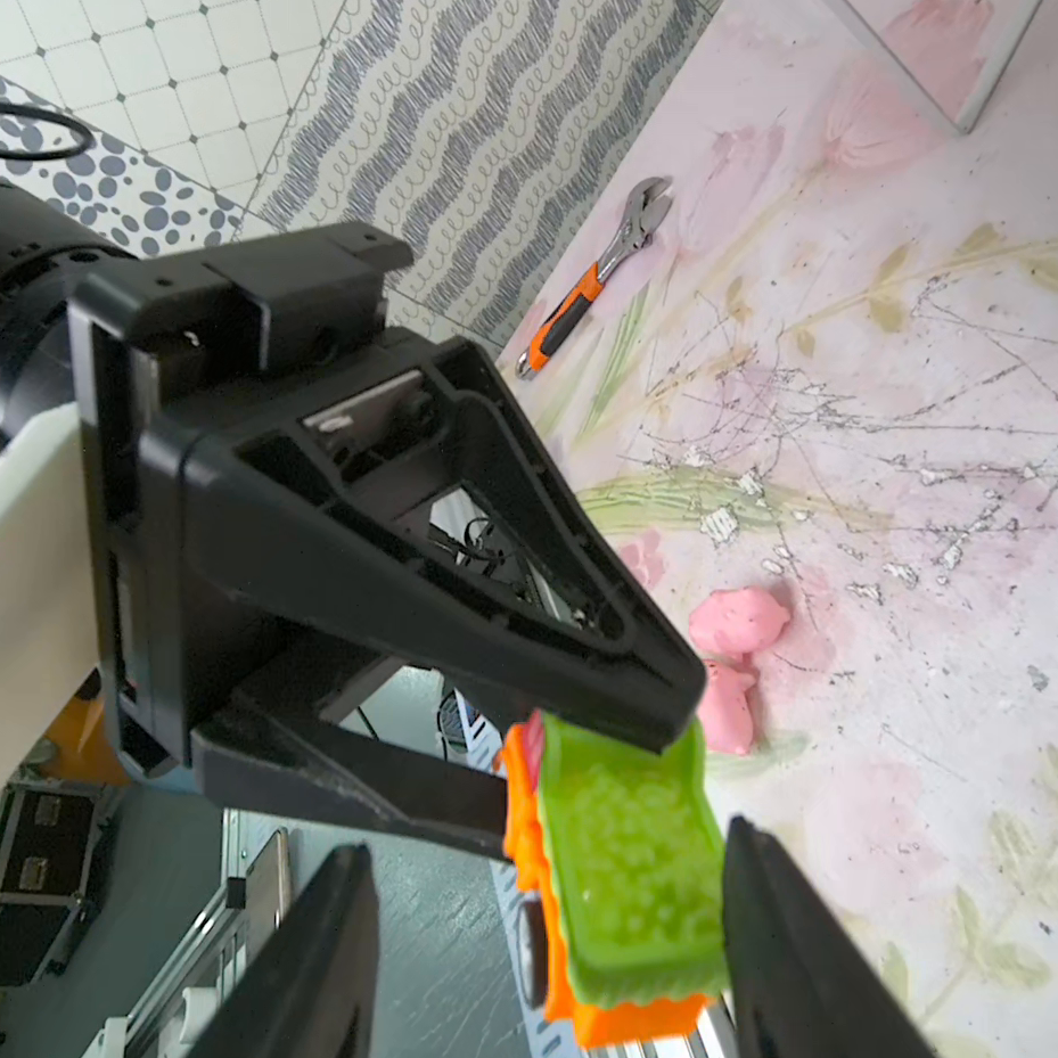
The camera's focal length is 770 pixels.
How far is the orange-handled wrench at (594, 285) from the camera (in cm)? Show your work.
Physical size ~ 18.8 cm
Edges: (536, 372), (667, 178)
Apparent size = sqrt((667 - 536)**2 + (372 - 178)**2) = 234 px
Distance = focal length * physical size / apparent size = 770 * 18.8 / 234 = 61.9 cm
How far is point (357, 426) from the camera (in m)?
0.130
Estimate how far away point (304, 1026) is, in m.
0.069
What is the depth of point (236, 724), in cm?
14.1
